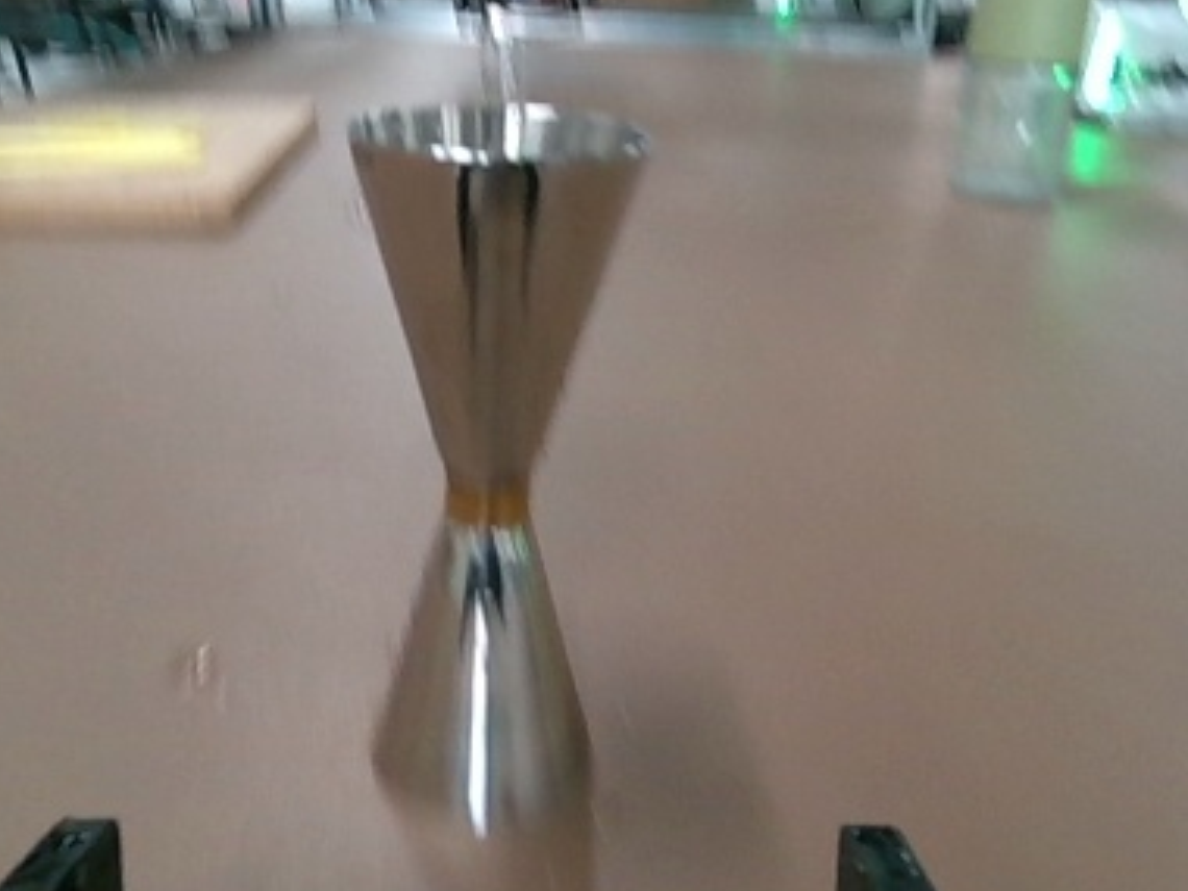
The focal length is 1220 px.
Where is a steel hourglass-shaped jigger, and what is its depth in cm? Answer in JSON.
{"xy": [492, 476], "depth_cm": 20.0}
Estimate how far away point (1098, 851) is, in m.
0.205
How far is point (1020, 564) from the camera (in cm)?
30.3
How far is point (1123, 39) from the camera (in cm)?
114.0
